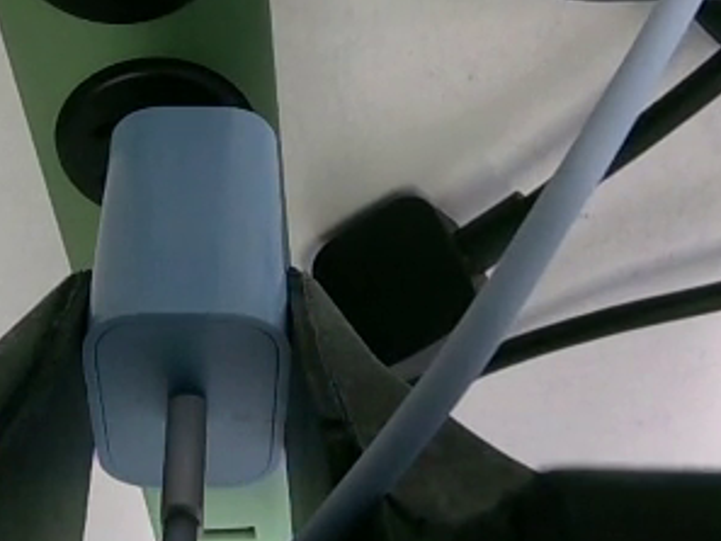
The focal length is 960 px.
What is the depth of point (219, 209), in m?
0.135
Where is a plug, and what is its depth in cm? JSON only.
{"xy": [188, 323], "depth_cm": 12.3}
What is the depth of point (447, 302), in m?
0.207
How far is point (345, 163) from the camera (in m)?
0.221
